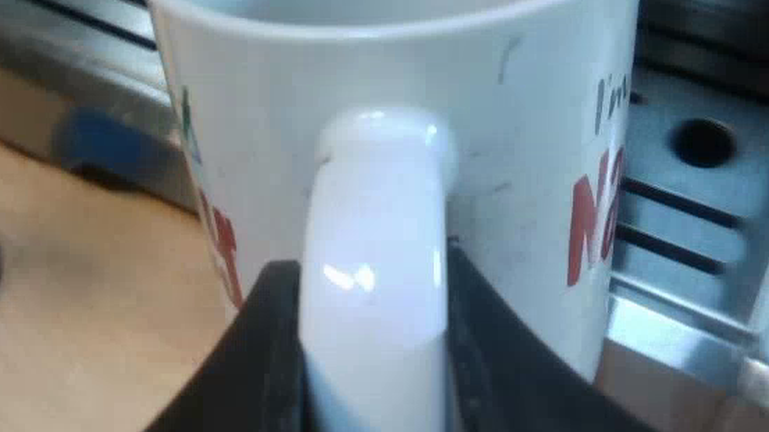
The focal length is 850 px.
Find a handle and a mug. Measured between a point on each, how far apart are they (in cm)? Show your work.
Handle: at (371, 286), depth ≈ 9.3 cm
Mug: at (397, 34), depth ≈ 11.2 cm
Gap across the image ≈ 3.0 cm
Depth gap = 11.2 − 9.3 = 1.9 cm
Total distance = √(gap across the image² + depth gap²) = √(3.0² + 1.9²) = 3.6 cm
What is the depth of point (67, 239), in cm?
31.5
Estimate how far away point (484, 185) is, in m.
0.129
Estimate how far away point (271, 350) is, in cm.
8.2
